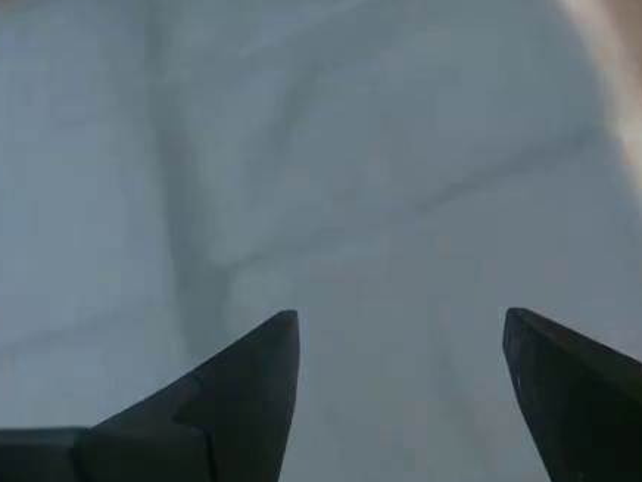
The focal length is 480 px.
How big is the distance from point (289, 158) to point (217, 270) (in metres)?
0.067

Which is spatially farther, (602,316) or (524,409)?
(602,316)

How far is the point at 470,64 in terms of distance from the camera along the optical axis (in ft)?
0.743

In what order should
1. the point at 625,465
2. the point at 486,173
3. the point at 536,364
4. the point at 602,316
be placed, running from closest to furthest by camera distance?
the point at 625,465 → the point at 536,364 → the point at 602,316 → the point at 486,173

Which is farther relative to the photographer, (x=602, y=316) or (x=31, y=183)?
(x=31, y=183)

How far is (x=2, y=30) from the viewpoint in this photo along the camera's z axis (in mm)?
328

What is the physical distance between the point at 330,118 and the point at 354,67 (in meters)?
0.030

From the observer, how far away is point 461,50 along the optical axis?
0.752 feet

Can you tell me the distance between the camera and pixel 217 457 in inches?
2.39

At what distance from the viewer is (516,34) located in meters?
0.223

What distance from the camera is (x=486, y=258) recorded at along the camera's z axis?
0.205m

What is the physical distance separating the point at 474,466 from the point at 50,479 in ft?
0.619

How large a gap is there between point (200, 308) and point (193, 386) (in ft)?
0.575

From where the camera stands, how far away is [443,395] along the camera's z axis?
199 millimetres

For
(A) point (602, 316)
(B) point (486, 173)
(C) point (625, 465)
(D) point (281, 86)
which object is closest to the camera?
(C) point (625, 465)

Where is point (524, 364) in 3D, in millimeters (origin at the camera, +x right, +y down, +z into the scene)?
(41, 25, 92)

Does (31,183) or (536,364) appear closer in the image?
(536,364)

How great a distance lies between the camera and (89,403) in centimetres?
24.8

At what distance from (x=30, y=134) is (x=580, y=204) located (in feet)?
1.011

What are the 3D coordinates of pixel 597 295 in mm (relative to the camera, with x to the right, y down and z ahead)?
(115, 23, 189)

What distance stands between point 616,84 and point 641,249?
76 mm

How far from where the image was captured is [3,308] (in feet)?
0.908

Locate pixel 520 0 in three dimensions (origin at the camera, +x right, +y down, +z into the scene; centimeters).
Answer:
(9.8, -11.7, 22.6)
